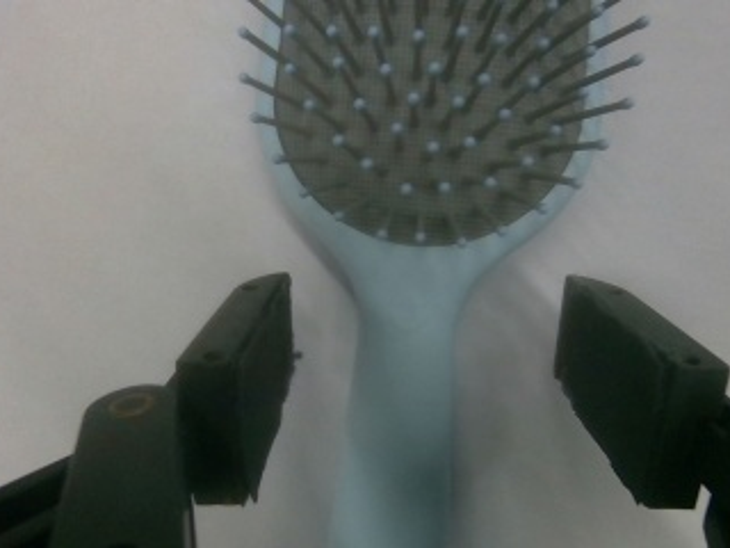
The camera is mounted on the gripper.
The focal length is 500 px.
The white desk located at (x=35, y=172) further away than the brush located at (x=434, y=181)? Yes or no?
Yes.
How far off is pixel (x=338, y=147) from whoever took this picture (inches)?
3.4 inches or so.
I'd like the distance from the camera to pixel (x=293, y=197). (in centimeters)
It's roughly 9.1 centimeters from the lens.
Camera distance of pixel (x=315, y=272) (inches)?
Roughly 4.8 inches.
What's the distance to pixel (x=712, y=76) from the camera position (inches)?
Roughly 4.5 inches.
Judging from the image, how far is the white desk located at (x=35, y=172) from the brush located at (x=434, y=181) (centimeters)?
About 10.6 centimeters.
